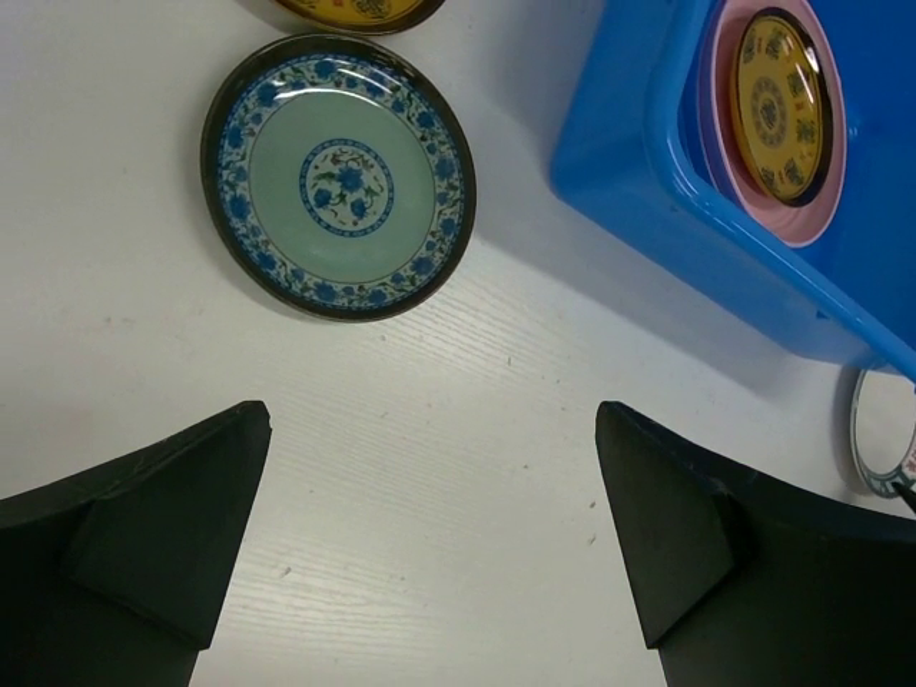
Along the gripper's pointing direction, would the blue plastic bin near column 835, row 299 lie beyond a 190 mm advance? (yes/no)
No
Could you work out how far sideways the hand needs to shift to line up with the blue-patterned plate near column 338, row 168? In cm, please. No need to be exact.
Left by 6 cm
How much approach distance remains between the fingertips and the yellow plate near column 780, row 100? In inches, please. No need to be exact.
14 in
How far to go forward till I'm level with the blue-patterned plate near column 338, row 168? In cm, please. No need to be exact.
19 cm
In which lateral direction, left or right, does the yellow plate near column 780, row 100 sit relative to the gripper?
Right
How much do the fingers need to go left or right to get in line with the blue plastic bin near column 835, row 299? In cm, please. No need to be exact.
Right by 23 cm
